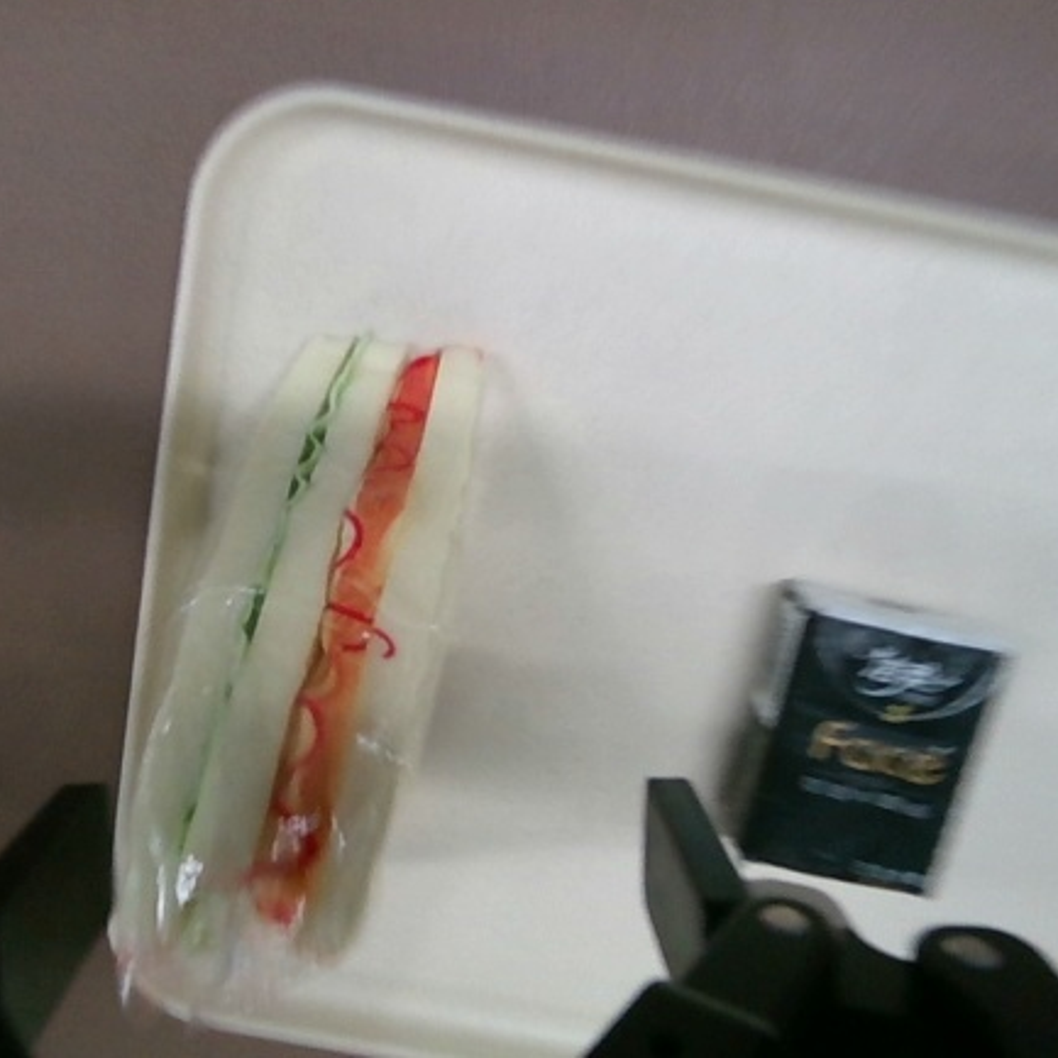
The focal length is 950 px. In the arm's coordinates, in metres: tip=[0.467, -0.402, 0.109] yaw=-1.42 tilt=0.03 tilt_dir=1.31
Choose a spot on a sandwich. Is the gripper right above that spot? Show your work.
Sandwich: pixel (311, 646)
Spot straight below the gripper: (464, 614)
Offset right in the image ≈ -0.026 m
Offset up in the image ≈ 0.017 m (as if seen from straight overhead; perspective puts the point's pixel below the landing spot)
Image right, in the arm's axes = (cos(yaw), sin(yaw)) = (cos(-1.42), sin(-1.42)) = (0.150, -0.989)
Image up, in the arm's axes = (-sin(yaw), cos(yaw)) = (0.989, 0.150)
Move = offset right · image right + offset up · image up = -0.026 · (0.150, -0.989) + 0.017 · (0.989, 0.150) = (0.013, 0.028) m
Target = tip + move = (0.467, -0.402) + (0.013, 0.028) = (0.480, -0.374) m
Distance to move = √(0.013² + 0.028²) = 0.031 m
Lined up (within 0.02 m)? 0.031 ≥ 0.02, so no
